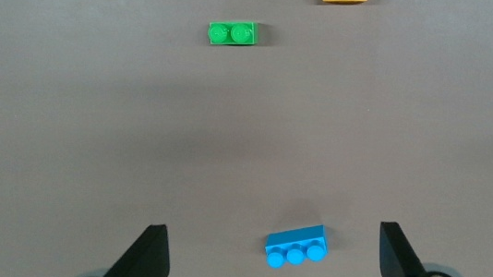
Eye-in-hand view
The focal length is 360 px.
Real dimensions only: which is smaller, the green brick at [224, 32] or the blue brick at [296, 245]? the green brick
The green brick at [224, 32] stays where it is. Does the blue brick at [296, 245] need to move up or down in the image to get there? up
